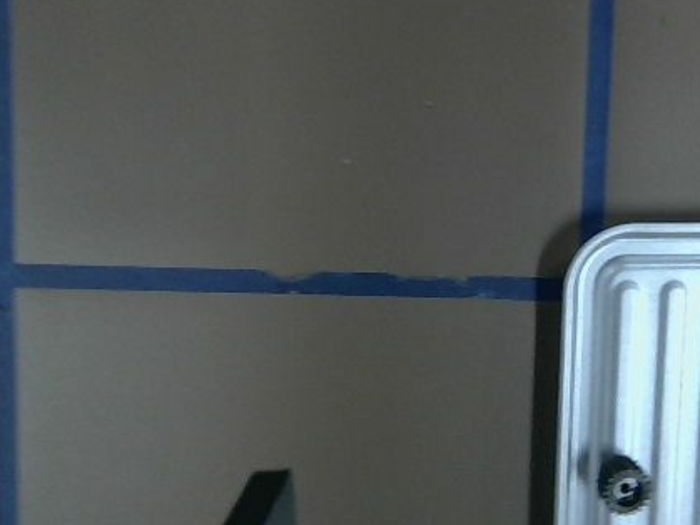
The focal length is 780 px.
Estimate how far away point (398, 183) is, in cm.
31.9
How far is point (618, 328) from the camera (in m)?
0.328
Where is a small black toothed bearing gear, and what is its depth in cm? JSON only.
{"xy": [625, 489], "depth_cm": 33.0}
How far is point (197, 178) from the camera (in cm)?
31.5
